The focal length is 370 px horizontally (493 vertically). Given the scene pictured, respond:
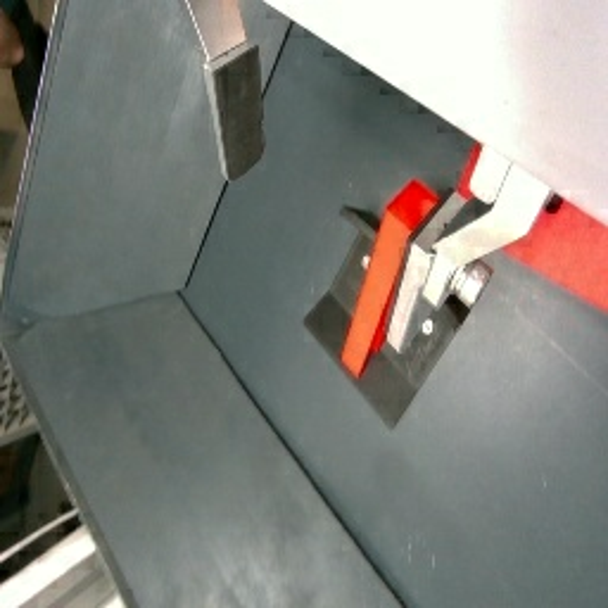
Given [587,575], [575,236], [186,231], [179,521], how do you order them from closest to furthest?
[575,236] < [587,575] < [179,521] < [186,231]

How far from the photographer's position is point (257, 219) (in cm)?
44.7

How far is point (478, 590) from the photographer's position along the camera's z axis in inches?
13.90

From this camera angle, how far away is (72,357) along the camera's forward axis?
48.3 centimetres

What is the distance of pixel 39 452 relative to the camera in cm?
251.2

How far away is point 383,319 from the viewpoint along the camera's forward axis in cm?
33.0

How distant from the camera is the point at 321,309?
390mm

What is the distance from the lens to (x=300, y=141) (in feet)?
1.346

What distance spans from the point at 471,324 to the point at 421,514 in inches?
6.10

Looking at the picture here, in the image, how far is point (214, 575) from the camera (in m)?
0.393

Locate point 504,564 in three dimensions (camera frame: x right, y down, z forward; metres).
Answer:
(0.192, 0.181, 0.340)

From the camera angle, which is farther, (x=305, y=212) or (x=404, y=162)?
(x=305, y=212)

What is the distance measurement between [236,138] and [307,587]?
36.5cm

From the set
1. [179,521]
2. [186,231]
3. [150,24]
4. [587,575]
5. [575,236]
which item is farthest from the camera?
[186,231]

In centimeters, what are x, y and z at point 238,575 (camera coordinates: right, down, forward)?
(-6.3, 21.8, 39.3)

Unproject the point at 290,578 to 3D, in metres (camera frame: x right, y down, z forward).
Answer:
(-0.007, 0.220, 0.393)

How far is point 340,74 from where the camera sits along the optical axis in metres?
0.381

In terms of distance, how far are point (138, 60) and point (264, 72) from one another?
0.135 metres

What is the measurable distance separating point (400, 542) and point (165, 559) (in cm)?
25.3

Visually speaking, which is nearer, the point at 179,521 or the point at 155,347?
the point at 179,521

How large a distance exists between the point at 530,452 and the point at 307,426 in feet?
0.734

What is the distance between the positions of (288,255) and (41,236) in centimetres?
30.9

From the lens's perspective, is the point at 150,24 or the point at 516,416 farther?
the point at 150,24
